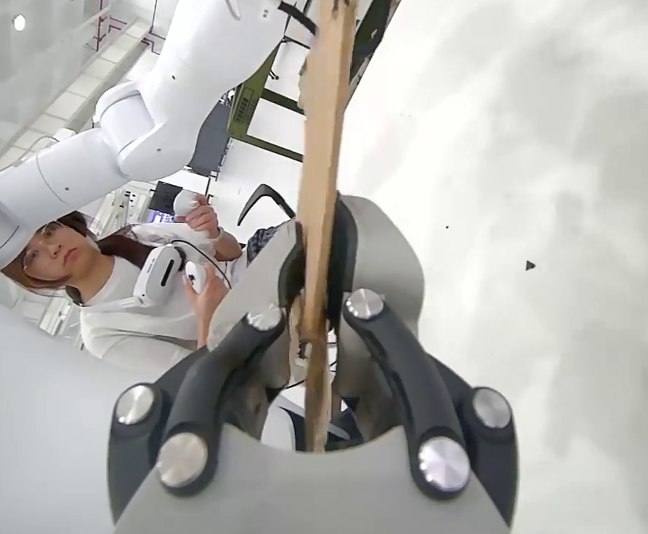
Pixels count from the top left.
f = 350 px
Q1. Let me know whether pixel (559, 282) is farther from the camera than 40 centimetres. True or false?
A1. False

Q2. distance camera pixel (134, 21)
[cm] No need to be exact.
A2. It's roughly 482 centimetres from the lens.

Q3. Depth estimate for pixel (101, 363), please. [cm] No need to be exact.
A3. About 44 centimetres from the camera.

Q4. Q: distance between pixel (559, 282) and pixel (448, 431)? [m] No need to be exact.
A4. roughly 0.22 metres

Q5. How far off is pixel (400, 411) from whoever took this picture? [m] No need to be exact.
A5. It's 0.07 metres away.

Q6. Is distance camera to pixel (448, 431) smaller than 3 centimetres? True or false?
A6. False

